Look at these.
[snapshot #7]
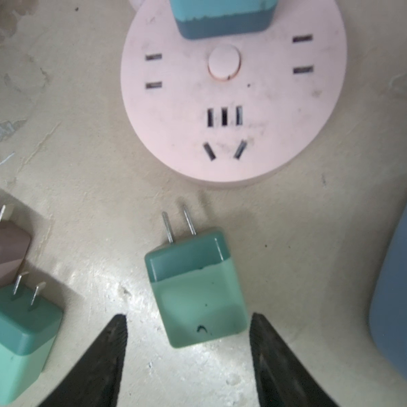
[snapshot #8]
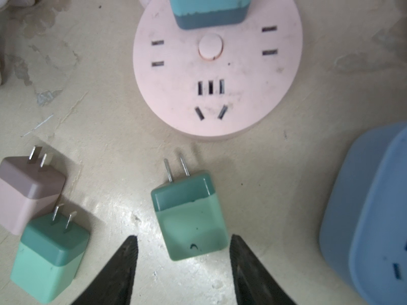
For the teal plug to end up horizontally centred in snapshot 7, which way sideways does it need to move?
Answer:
Right.
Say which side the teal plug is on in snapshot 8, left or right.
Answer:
Left.
